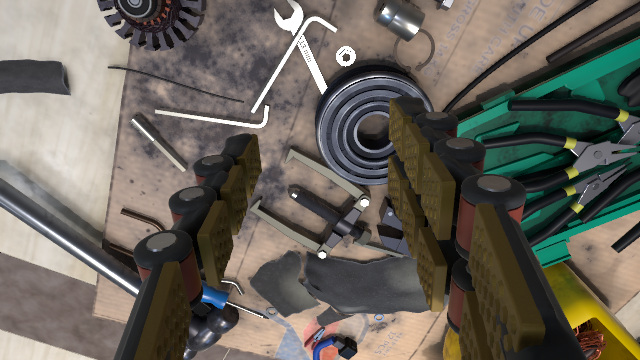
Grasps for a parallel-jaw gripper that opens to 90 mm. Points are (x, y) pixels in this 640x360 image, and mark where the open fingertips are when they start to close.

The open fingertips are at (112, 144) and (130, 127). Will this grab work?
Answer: No

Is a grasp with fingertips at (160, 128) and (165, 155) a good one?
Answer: No

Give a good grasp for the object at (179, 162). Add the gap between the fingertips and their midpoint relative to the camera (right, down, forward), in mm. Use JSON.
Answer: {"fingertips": [[153, 150], [172, 134]], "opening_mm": 31, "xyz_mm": [-170, -41, 458]}

